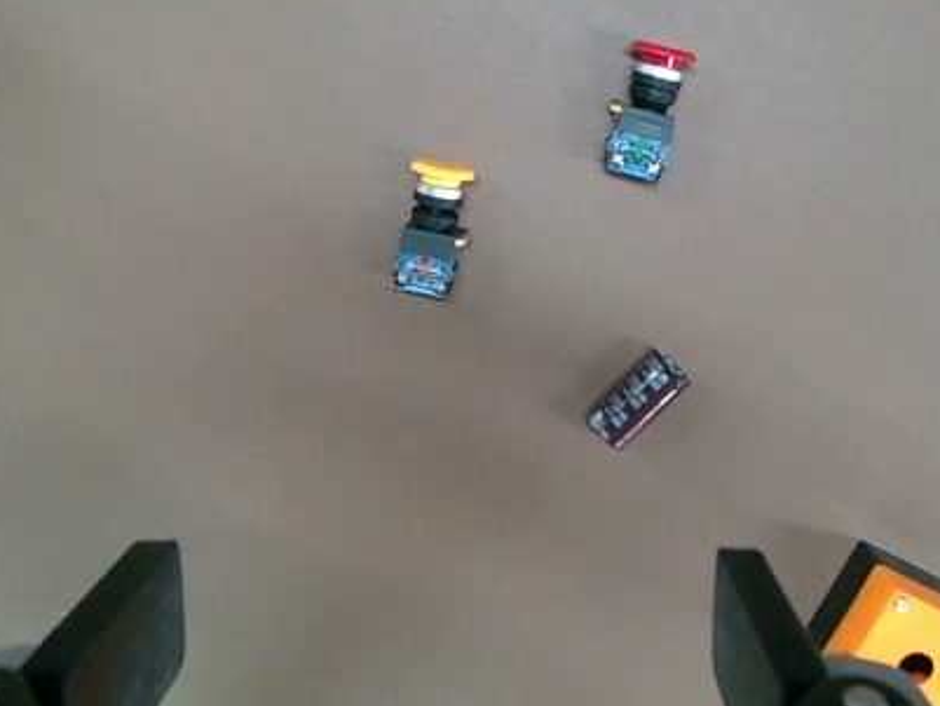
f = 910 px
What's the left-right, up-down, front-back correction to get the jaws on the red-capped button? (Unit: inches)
3.7 inches right; 4.9 inches up; 14.5 inches forward
